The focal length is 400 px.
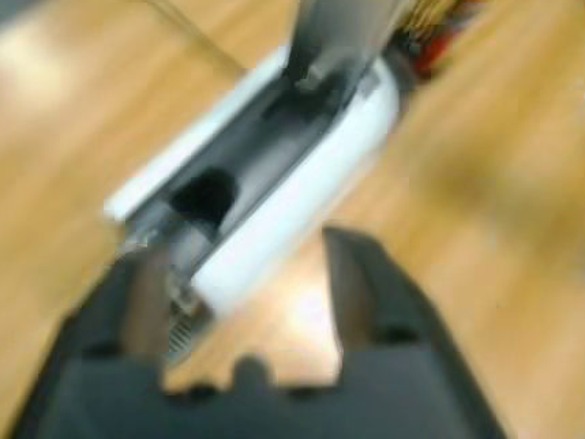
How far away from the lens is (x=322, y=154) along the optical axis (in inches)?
10.20

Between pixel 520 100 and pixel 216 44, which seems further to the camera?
pixel 520 100

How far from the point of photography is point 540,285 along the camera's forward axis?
515mm

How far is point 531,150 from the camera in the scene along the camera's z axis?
59.6 cm

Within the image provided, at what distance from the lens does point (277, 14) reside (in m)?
0.57

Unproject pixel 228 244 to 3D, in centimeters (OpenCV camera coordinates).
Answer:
(-3.6, 1.4, 22.4)

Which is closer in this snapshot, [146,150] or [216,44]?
[146,150]

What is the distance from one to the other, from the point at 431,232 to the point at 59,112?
0.45m

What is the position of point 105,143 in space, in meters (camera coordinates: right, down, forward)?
(-0.208, -0.085, 0.443)

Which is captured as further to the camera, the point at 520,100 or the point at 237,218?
the point at 520,100

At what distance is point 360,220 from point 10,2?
1.44 metres

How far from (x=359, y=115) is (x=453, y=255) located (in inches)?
11.44

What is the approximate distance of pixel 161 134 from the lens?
46.5 cm

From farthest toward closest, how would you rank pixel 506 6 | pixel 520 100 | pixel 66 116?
pixel 506 6
pixel 520 100
pixel 66 116

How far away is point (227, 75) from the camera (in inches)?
20.33

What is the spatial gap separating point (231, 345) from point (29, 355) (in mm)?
196

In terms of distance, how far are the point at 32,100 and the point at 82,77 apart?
0.204ft

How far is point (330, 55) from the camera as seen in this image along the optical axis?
0.719 ft

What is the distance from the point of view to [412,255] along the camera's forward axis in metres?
0.49

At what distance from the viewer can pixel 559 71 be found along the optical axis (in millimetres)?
670

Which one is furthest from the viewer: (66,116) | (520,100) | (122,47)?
(520,100)

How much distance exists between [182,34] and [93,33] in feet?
0.34

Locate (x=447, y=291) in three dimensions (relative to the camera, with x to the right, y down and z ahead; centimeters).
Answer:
(17.7, 8.3, 48.2)
